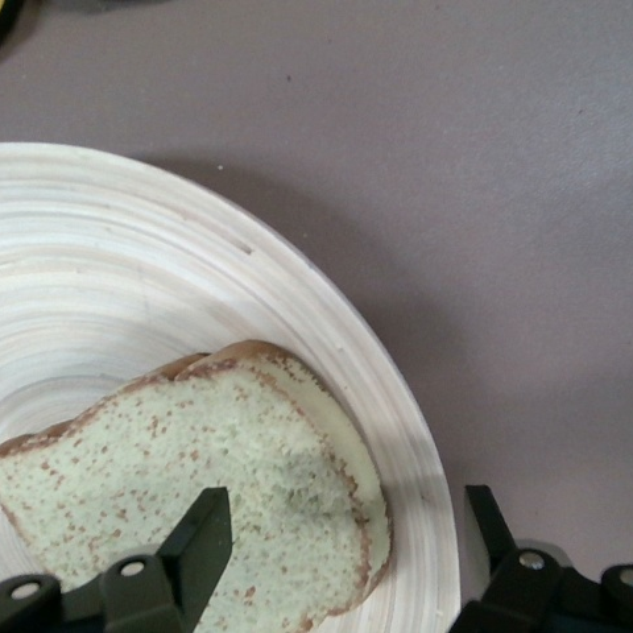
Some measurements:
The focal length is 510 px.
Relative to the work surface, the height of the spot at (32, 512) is 3.9 centimetres.
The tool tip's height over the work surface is 5.1 centimetres.
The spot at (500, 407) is 0.0 centimetres above the work surface.
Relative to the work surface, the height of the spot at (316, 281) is 4.6 centimetres.
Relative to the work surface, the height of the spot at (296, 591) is 4.7 centimetres.
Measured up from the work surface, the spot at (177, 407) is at 4.4 centimetres.
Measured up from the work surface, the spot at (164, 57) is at 0.0 centimetres.
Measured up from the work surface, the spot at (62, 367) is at 1.8 centimetres.
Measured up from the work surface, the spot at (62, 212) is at 3.9 centimetres.
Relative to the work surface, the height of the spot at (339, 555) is 5.0 centimetres.
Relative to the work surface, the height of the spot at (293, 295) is 4.2 centimetres.
